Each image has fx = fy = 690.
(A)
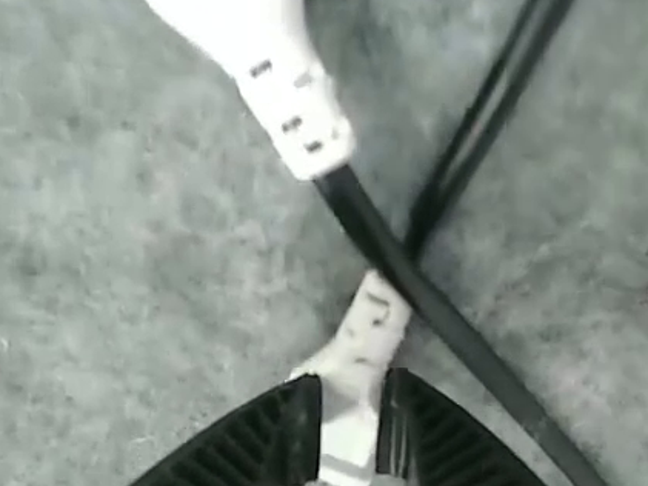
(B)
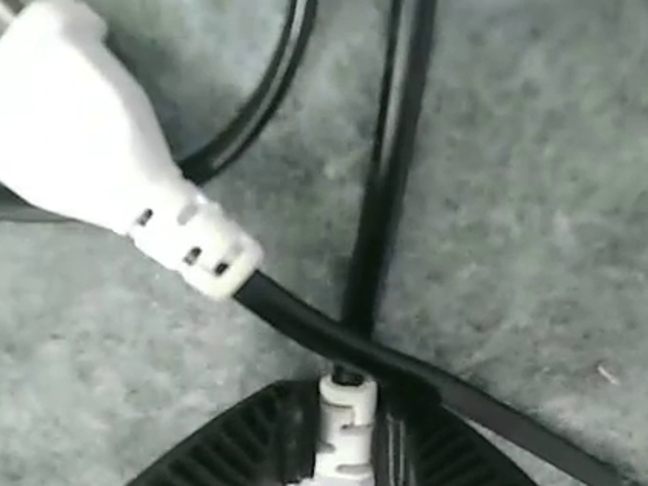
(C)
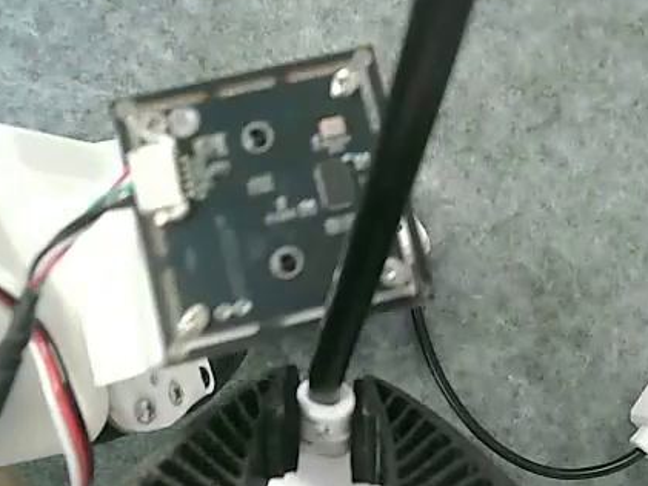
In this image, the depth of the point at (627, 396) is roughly 0.239m.
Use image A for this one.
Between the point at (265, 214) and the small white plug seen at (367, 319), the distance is 0.025m.
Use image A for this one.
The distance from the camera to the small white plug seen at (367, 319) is 0.117m.
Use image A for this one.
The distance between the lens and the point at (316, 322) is 0.122m.
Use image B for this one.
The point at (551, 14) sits 0.087m from the camera.
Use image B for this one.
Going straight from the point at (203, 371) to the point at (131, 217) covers 0.037m.
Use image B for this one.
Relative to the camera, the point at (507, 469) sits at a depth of 0.096m.
